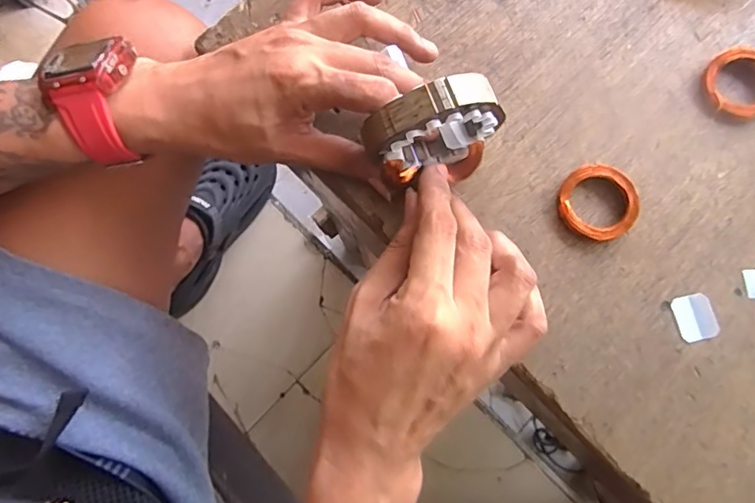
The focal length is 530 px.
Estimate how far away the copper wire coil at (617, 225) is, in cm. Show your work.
Endpoints: (556, 204), (640, 204)
True span ≈ 4.9 cm
Span in pixels = 640 - 556 = 84 px
Depth = focal length * true span / span in pixels = 530 * 4.9 / 84 = 30.9 cm
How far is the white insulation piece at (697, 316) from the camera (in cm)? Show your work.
Endpoints: (686, 295), (702, 341)
True span ≈ 2.7 cm
Span in pixels = sqrt((702 - 686)^2 + (341 - 295)^2) = 49 px
Depth = focal length * true span / span in pixels = 530 * 2.7 / 49 = 29.2 cm
